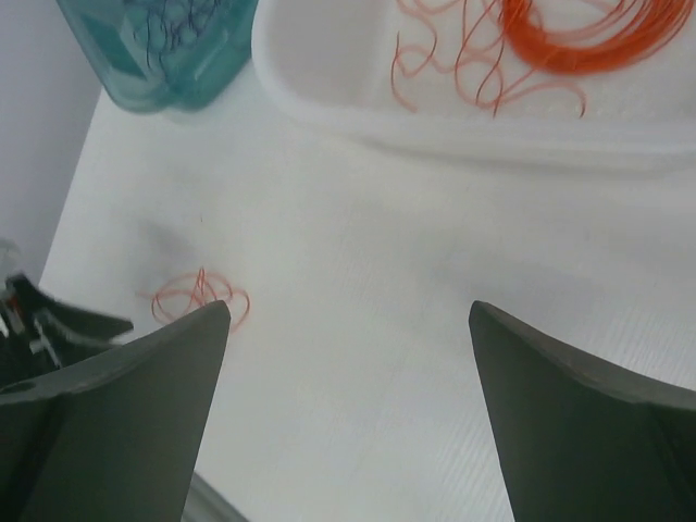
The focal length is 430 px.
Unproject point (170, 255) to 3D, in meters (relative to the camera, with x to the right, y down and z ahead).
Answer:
(-0.230, -0.015, 0.543)

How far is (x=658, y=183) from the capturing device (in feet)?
1.03

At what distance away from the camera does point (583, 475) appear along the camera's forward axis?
78 millimetres

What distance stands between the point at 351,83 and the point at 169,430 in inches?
14.76

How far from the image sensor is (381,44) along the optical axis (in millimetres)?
423

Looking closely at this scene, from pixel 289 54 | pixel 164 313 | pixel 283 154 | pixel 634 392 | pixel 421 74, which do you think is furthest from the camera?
pixel 164 313

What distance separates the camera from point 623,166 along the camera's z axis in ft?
1.06

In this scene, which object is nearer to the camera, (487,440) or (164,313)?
(487,440)

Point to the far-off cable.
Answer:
[201,296]

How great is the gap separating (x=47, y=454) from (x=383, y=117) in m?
0.24

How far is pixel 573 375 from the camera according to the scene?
0.08m

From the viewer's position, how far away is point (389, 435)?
390 mm

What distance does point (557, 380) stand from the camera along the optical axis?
0.288ft

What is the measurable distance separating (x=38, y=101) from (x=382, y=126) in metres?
0.63

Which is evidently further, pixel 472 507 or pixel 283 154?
pixel 283 154

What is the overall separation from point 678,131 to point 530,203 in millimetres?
162

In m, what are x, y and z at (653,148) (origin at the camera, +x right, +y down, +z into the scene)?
(0.142, -0.055, 0.196)

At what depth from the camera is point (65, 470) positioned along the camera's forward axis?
0.219 feet
